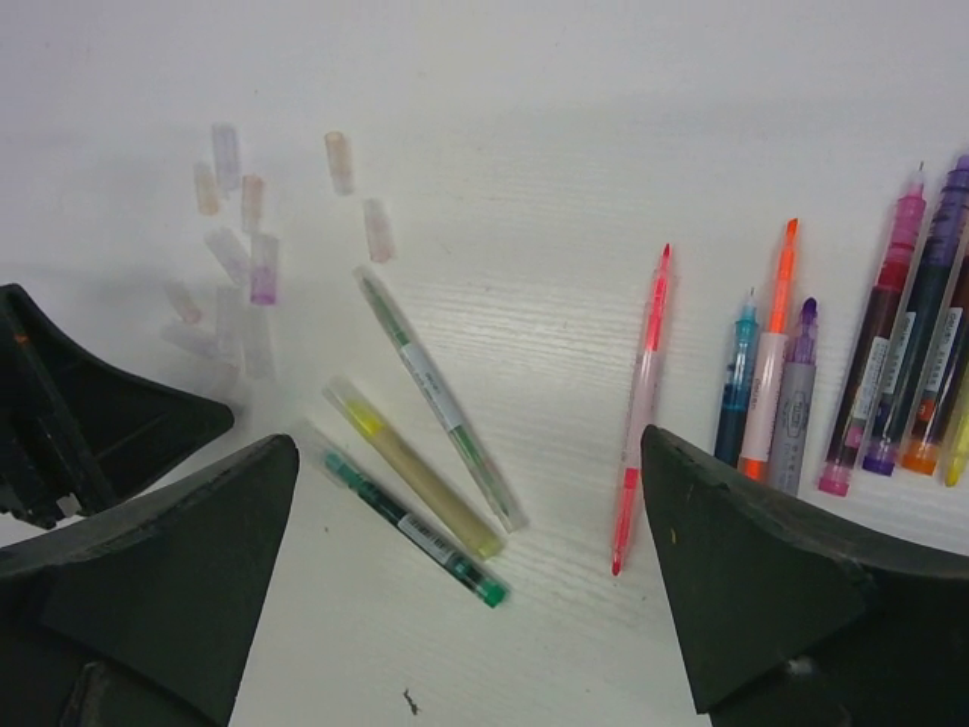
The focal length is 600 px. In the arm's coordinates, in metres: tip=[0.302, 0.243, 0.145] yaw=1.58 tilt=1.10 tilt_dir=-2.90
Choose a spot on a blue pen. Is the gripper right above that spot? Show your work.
Blue pen: at (735, 405)
Spot straight below the gripper: (591, 455)
Error right in the image ≈ 0.059 m
Error up in the image ≈ 0.017 m
Image right, in the arm's axes = (cos(yaw), sin(yaw)) = (cos(1.58), sin(1.58)) = (-0.009, 1.000)
Image up, in the arm's axes = (-sin(yaw), cos(yaw)) = (-1.000, -0.009)
Move = error right · image right + error up · image up = 0.059 · (-0.009, 1.000) + 0.017 · (-1.000, -0.009) = (-0.018, 0.059) m
New position = tip + move = (0.302, 0.243) + (-0.018, 0.059) = (0.284, 0.302) m
Length of the move = √((-0.018)² + 0.059²) = 0.062 m
Lined up (within 0.02 m)? 0.062 ≥ 0.02, so no
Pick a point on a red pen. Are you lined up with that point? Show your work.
Red pen: at (651, 359)
Spot straight below the gripper: (591, 455)
Error right in the image ≈ 0.028 m
Error up in the image ≈ 0.039 m
Image right, in the arm's axes = (cos(yaw), sin(yaw)) = (cos(1.58), sin(1.58)) = (-0.009, 1.000)
Image up, in the arm's axes = (-sin(yaw), cos(yaw)) = (-1.000, -0.009)
Move = error right · image right + error up · image up = 0.028 · (-0.009, 1.000) + 0.039 · (-1.000, -0.009) = (-0.039, 0.028) m
New position = tip + move = (0.302, 0.243) + (-0.039, 0.028) = (0.263, 0.271) m
Length of the move = √((-0.039)² + 0.028²) = 0.048 m
Lined up (within 0.02 m)? 0.048 ≥ 0.02, so no
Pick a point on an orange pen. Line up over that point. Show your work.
Orange pen: at (754, 453)
Spot straight below the gripper: (591, 455)
Error right in the image ≈ 0.064 m
Error up in the image ≈ -0.001 m
Image right, in the arm's axes = (cos(yaw), sin(yaw)) = (cos(1.58), sin(1.58)) = (-0.009, 1.000)
Image up, in the arm's axes = (-sin(yaw), cos(yaw)) = (-1.000, -0.009)
Move = error right · image right + error up · image up = 0.064 · (-0.009, 1.000) + (-0.001) · (-1.000, -0.009) = (0.000, 0.064) m
New position = tip + move = (0.302, 0.243) + (0.000, 0.064) = (0.302, 0.307) m
Length of the move = √(0.000² + 0.064²) = 0.064 m
Lined up before moving (within 0.02 m)? 0.064 ≥ 0.02, so no
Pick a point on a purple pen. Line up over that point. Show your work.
Purple pen: at (789, 439)
Spot straight below the gripper: (591, 455)
Error right in the image ≈ 0.077 m
Error up in the image ≈ 0.004 m
Image right, in the arm's axes = (cos(yaw), sin(yaw)) = (cos(1.58), sin(1.58)) = (-0.009, 1.000)
Image up, in the arm's axes = (-sin(yaw), cos(yaw)) = (-1.000, -0.009)
Move = error right · image right + error up · image up = 0.077 · (-0.009, 1.000) + 0.004 · (-1.000, -0.009) = (-0.005, 0.077) m
New position = tip + move = (0.302, 0.243) + (-0.005, 0.077) = (0.297, 0.320) m
Length of the move = √((-0.005)² + 0.077²) = 0.077 m
Lined up before moving (within 0.02 m)? 0.077 ≥ 0.02, so no
